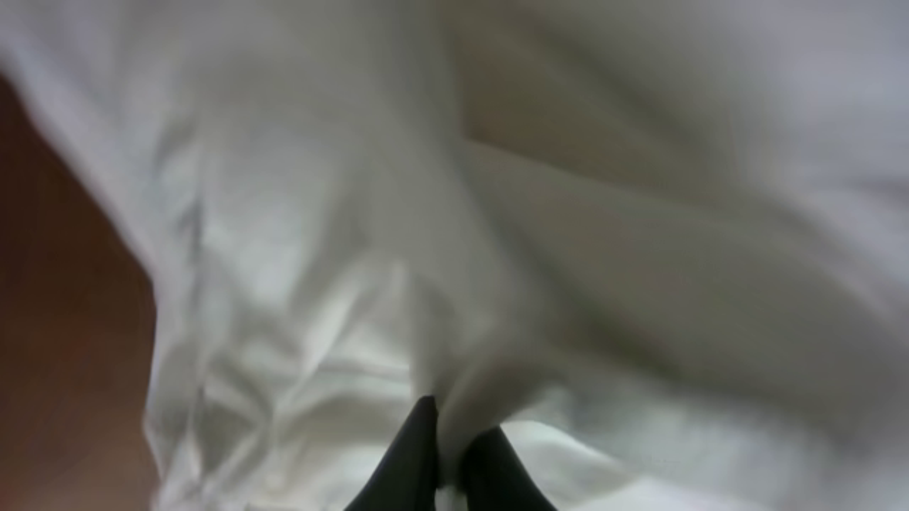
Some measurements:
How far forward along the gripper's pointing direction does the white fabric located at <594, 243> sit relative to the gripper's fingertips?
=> 32 mm
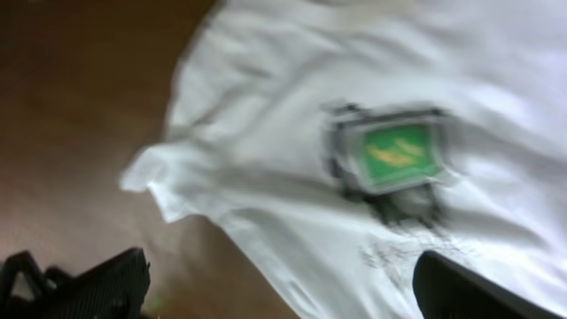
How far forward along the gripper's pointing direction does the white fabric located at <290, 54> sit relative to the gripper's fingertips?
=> 233 mm
